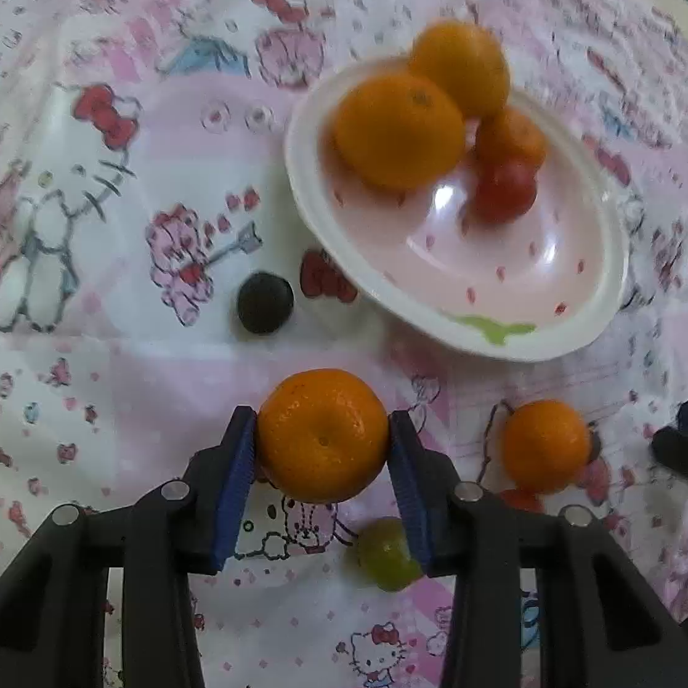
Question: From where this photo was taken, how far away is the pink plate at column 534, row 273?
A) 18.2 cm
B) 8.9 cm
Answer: A) 18.2 cm

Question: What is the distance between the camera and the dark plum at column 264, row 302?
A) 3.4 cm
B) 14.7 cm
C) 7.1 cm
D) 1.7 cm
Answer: B) 14.7 cm

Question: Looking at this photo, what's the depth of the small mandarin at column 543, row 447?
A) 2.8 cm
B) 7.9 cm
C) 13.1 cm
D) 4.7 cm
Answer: C) 13.1 cm

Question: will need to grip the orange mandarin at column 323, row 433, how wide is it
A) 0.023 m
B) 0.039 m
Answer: B) 0.039 m

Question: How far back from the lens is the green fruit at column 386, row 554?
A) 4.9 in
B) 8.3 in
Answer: A) 4.9 in

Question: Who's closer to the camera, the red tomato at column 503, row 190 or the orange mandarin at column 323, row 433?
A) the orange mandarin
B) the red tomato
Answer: A) the orange mandarin

